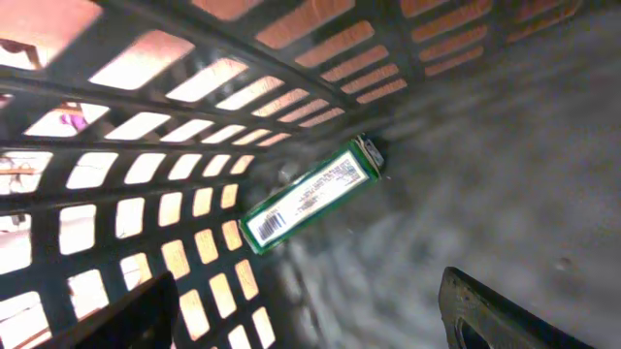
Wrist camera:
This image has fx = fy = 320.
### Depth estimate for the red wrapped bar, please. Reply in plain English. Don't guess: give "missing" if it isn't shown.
missing

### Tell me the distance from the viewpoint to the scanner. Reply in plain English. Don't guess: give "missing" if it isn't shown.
missing

